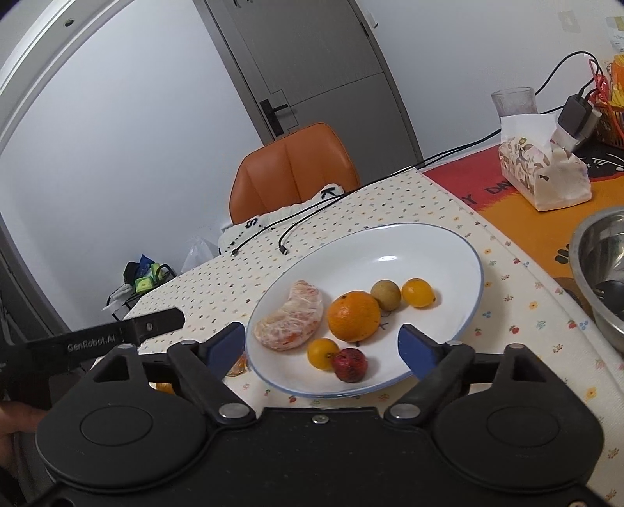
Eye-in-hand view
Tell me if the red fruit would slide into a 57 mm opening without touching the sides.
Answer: yes
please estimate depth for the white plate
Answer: approx. 239 mm
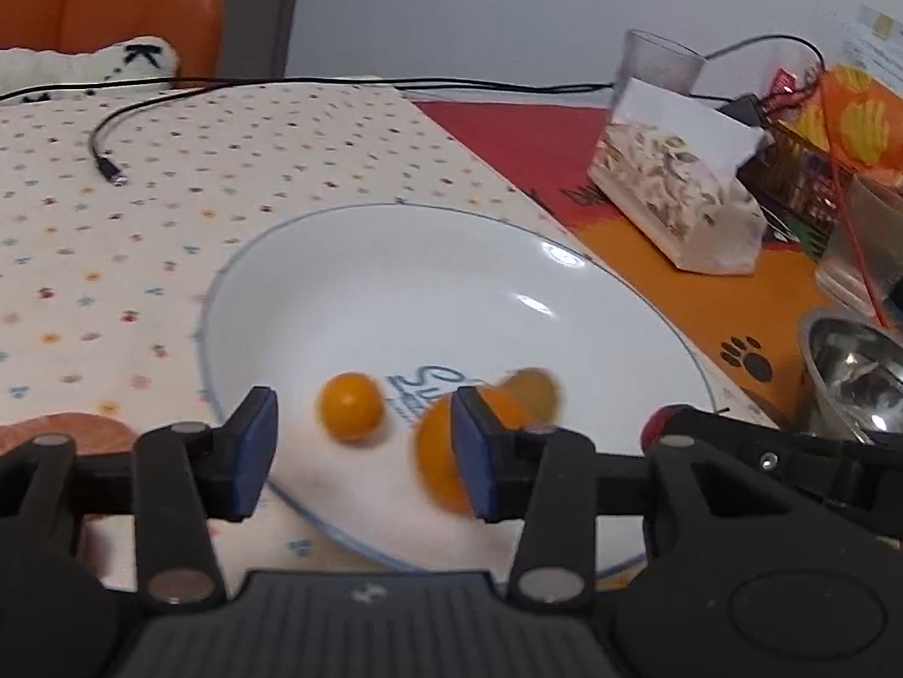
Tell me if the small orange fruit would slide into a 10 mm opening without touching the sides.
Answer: no
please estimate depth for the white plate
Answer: approx. 275 mm
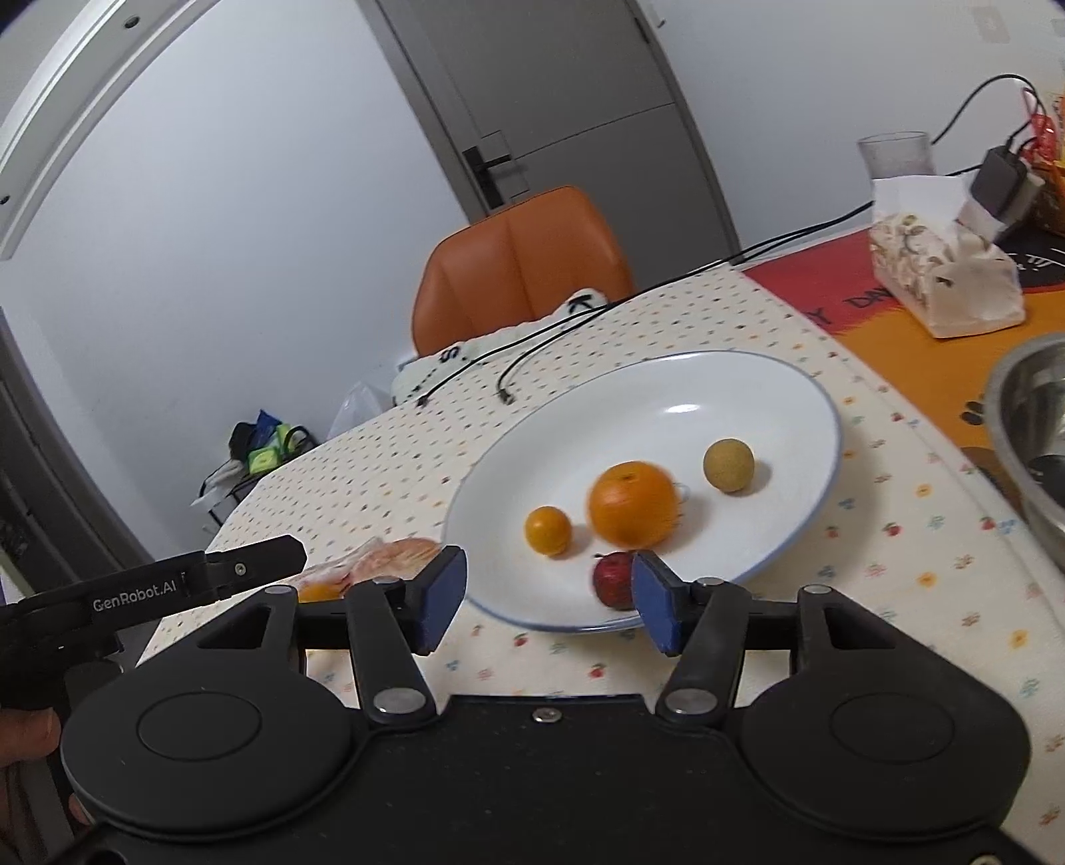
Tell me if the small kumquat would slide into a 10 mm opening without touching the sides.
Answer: no
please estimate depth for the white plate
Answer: approx. 268 mm
